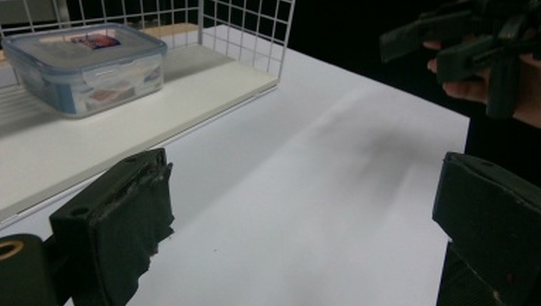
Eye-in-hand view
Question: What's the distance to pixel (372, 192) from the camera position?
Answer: 29.2 cm.

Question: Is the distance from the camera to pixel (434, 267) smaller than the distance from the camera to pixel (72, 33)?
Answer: Yes.

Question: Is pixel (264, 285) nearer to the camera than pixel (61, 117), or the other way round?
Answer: Pixel (264, 285).

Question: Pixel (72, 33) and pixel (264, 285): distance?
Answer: 30.5 cm.

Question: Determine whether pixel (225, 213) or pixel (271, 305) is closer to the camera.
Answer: Pixel (271, 305).

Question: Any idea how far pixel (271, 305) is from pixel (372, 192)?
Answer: 15.3 cm.

